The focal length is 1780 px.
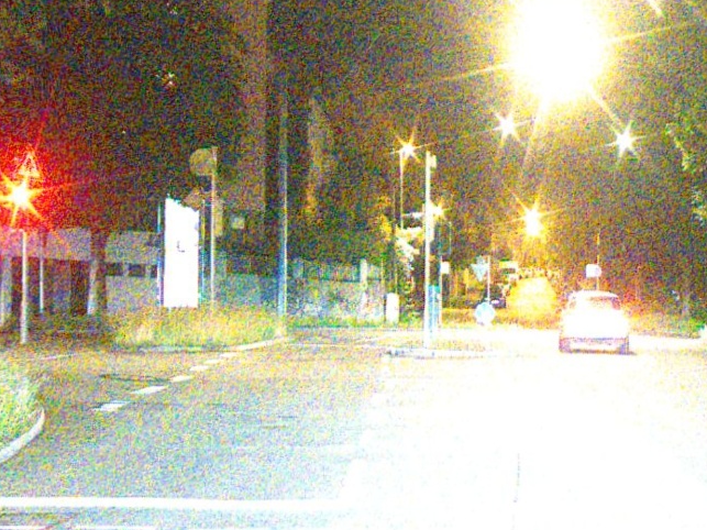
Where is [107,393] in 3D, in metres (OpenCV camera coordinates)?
(-3.31, 1.66, 24.65)

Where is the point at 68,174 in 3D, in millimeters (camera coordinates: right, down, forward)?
(-7456, -2294, 48333)

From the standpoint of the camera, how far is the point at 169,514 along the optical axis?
12308 millimetres

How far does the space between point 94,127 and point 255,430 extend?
3349 cm

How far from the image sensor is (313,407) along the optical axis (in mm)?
22500

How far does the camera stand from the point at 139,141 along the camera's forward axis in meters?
49.2

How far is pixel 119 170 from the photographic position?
4989 centimetres

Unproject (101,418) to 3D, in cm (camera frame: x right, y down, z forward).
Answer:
(-283, 167, 2068)

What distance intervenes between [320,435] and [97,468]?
147 inches

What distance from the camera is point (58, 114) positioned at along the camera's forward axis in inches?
1967

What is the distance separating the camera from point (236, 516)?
40.6 feet

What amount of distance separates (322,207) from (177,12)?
2607 cm

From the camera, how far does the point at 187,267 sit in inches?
2284

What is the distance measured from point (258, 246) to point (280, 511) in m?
57.6

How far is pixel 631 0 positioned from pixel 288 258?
2721 cm

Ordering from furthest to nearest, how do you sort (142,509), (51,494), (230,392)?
(230,392) > (51,494) > (142,509)

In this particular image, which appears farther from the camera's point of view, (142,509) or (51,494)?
(51,494)

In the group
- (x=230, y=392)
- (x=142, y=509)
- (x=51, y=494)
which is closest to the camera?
(x=142, y=509)

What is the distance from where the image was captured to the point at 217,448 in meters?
17.1

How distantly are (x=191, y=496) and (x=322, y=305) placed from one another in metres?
58.0

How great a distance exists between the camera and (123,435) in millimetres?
18582
